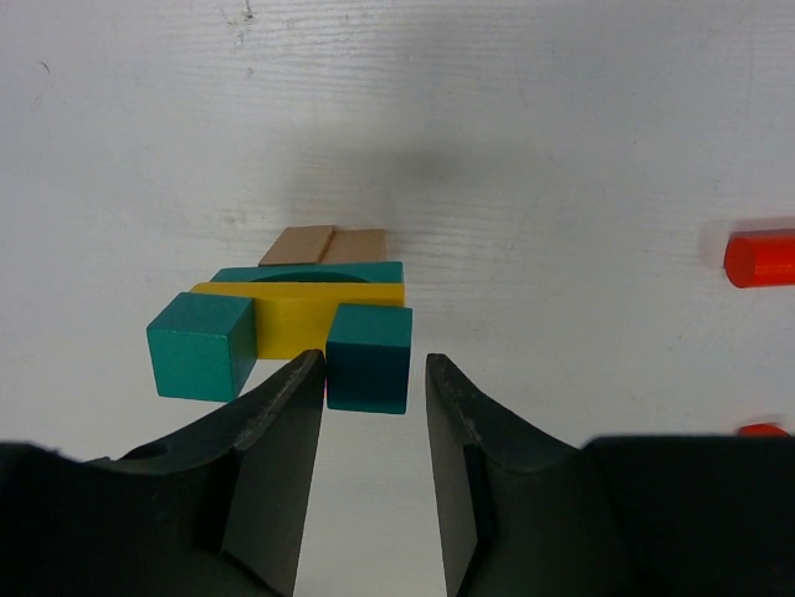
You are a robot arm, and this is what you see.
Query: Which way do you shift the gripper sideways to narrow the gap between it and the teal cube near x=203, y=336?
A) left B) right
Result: A) left
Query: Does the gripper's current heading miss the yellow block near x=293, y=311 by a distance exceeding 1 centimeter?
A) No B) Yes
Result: B) Yes
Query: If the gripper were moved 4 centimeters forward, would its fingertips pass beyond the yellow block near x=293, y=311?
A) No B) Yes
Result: B) Yes
